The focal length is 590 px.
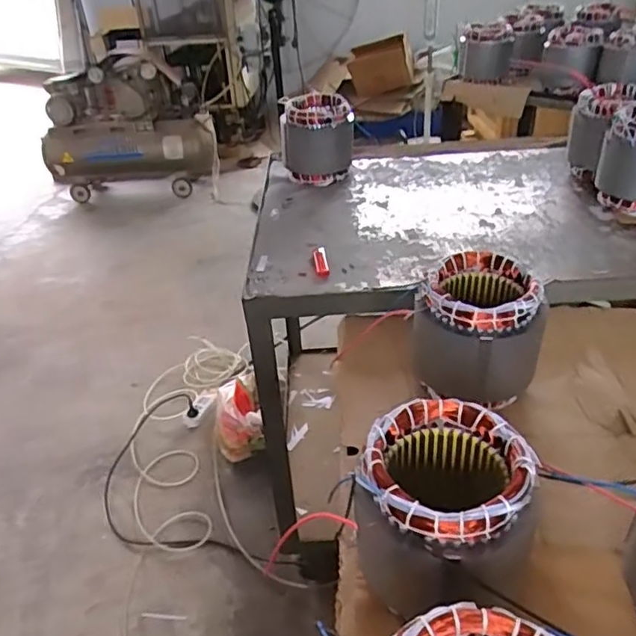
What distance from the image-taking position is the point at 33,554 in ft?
5.215

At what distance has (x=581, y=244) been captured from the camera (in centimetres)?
105.9

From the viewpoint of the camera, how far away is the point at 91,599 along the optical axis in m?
1.470

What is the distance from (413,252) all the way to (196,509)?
1088mm

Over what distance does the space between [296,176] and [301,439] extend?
0.690 m

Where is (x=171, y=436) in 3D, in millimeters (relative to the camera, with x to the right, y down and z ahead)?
(-478, 385, 1915)

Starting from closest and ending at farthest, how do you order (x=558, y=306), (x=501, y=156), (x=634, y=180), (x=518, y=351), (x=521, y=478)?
(x=521, y=478) → (x=518, y=351) → (x=558, y=306) → (x=634, y=180) → (x=501, y=156)

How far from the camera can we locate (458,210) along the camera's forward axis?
122.4cm

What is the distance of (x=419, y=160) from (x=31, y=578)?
4.846ft

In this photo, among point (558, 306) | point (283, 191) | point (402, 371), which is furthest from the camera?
point (283, 191)

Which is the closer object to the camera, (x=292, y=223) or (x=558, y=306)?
(x=558, y=306)

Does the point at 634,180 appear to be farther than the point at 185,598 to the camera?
No

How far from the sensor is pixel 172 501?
174.9 centimetres

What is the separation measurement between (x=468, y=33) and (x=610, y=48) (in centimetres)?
44.8

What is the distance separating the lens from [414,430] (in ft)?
1.837

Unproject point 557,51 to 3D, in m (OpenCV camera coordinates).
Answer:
(0.724, -0.806, 1.788)

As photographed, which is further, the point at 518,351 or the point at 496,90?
the point at 496,90

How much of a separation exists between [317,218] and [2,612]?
4.108 ft

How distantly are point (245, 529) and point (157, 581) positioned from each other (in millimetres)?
265

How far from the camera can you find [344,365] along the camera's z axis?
875 millimetres

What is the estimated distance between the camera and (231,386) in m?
1.937

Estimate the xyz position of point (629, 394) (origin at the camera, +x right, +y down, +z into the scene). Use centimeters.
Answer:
(40.9, 10.1, 78.0)

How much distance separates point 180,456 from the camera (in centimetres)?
183.1
